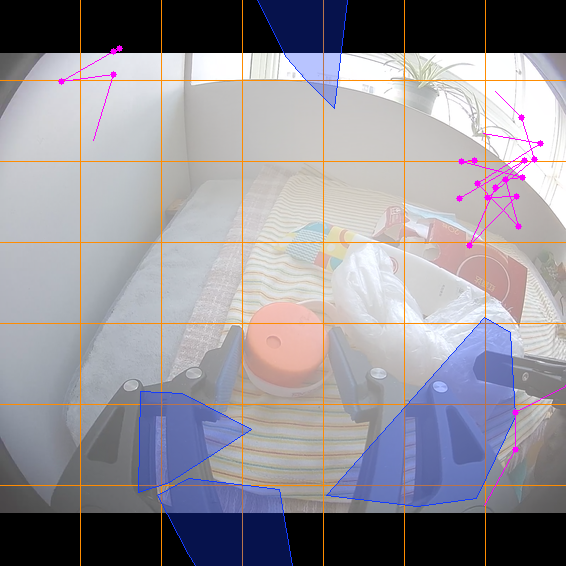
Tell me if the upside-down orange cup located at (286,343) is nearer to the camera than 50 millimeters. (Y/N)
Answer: N
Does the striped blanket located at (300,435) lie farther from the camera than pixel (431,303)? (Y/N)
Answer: N
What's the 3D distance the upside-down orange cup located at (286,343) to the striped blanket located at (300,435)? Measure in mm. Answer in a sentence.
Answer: I get 53 millimeters.
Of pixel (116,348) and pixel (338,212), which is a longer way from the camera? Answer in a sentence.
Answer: Pixel (338,212) is deeper.
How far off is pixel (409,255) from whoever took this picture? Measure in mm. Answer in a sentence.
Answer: That's 148 millimeters.
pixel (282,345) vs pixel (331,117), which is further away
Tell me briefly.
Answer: Pixel (331,117), by depth.
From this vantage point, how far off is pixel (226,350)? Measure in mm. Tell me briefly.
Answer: 92 millimeters from the camera.
